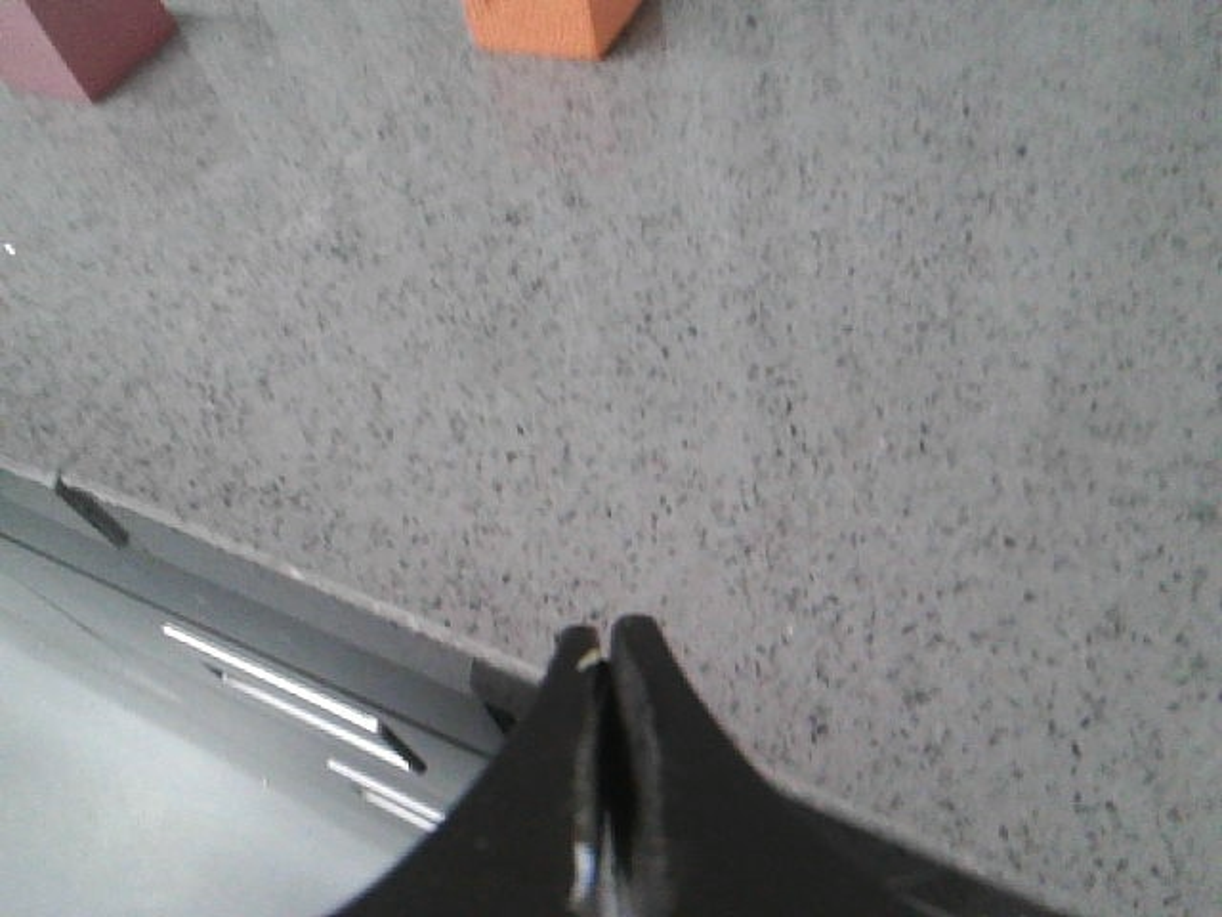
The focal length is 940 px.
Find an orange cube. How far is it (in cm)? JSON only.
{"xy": [548, 39], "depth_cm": 38.3}
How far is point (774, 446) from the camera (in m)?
0.255
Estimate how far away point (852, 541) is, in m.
0.234
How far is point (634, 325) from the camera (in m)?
0.291
